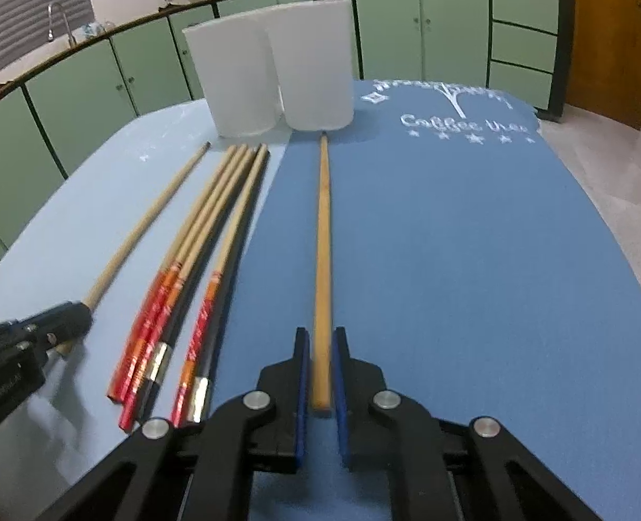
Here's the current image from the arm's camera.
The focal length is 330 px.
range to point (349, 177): 0.22 meters
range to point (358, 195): 0.21 meters
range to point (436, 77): 1.51 meters
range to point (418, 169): 0.22 meters
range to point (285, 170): 0.24 meters
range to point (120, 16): 1.39 meters
